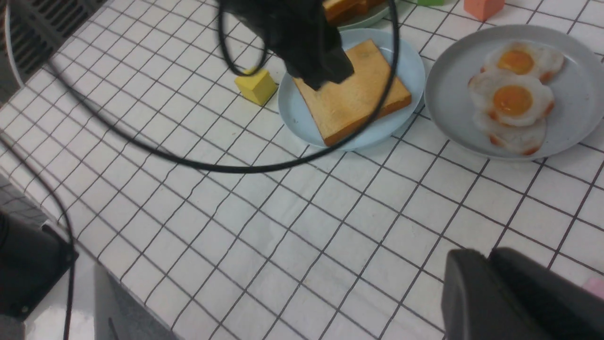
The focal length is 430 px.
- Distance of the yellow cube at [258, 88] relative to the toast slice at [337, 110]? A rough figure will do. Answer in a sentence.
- It's about 5 inches.
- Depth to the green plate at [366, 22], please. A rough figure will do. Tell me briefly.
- 23 inches or so.
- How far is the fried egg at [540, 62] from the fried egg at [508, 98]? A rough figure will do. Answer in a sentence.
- I'd say 3 inches.
